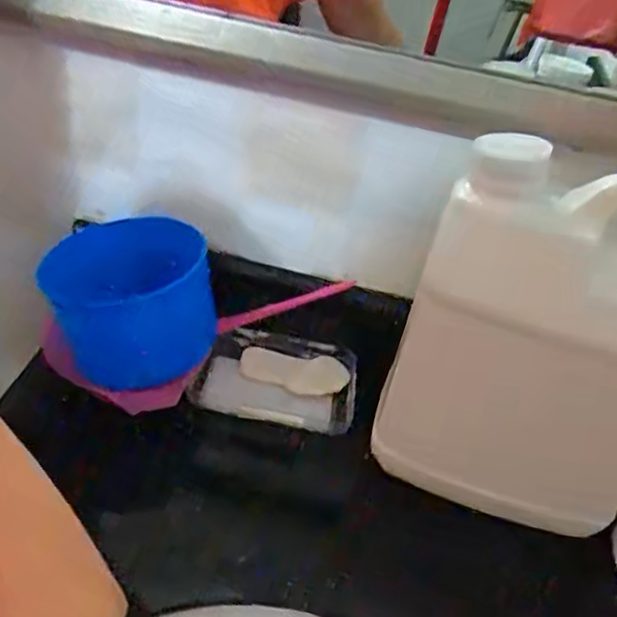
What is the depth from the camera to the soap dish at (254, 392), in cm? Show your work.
Edges: (188, 387), (353, 419)
Actual size parallel to the image plane ≈ 12.4 cm
Size in pixels = √((353 − 188)² + (419 − 387)²) = 168 px
Focal length ≈ 660 px
Depth = focal length × actual size / size in pixels = 660 × 12.4 / 168 = 48.7 cm
